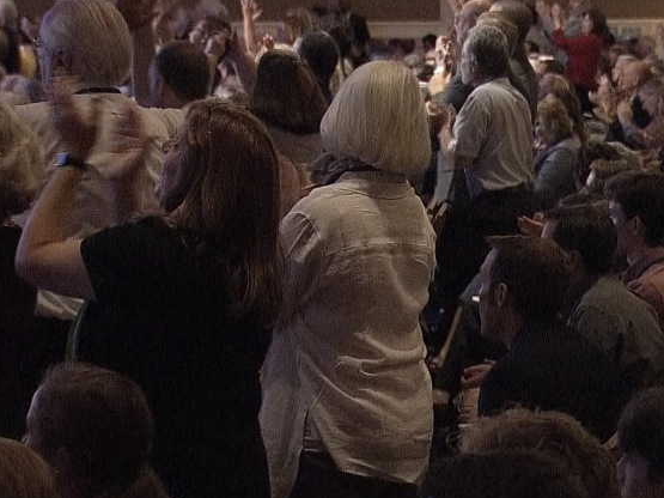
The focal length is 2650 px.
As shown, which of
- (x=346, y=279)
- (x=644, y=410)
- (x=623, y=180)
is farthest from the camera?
(x=623, y=180)

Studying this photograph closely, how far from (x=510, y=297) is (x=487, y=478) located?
2573 millimetres

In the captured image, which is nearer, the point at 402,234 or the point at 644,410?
the point at 644,410

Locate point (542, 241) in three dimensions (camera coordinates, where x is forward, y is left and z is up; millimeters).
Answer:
(6017, -479, 18)

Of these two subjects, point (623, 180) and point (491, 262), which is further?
point (623, 180)

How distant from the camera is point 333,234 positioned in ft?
17.4

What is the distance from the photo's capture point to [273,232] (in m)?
4.75

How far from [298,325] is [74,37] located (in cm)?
77

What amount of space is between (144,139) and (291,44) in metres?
8.38

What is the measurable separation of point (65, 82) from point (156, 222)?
112 centimetres

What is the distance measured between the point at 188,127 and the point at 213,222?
0.18 meters

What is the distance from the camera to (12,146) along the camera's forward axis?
5455 millimetres

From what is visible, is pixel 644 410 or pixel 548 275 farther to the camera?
pixel 548 275

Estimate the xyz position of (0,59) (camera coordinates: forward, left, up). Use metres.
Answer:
(15.56, 1.94, 1.11)

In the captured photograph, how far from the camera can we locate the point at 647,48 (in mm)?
22858

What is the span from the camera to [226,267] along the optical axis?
461 cm

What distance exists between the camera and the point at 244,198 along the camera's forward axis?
15.1 ft

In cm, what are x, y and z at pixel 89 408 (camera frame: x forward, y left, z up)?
(407, 37, -25)

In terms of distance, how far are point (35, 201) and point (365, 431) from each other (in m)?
0.83

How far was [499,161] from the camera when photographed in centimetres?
1004

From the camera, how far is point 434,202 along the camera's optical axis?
1072cm

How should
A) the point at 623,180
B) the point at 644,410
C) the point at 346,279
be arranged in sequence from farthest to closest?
1. the point at 623,180
2. the point at 346,279
3. the point at 644,410

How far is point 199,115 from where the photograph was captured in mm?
4633
